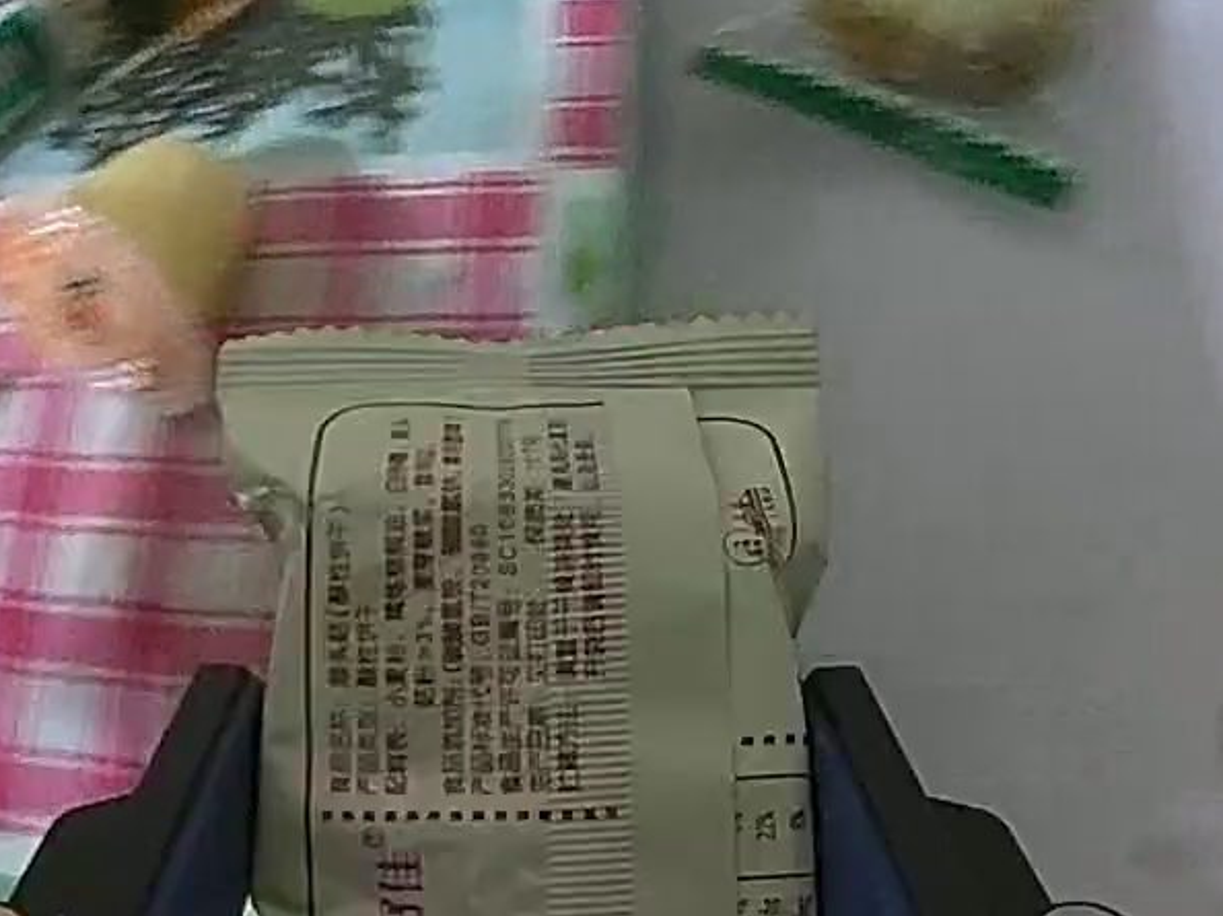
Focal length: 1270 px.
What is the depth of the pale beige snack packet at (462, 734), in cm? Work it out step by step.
Actual size ~ 4.8 cm
Endpoints: (261, 740), (801, 725)
Size in the image = sqrt((801 - 261)**2 + (740 - 725)**2) = 540 px
Depth = focal length * actual size / size in the image = 1270 * 4.8 / 540 = 11.3 cm
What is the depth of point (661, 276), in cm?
20.6
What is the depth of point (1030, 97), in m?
0.21
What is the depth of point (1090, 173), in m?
0.20
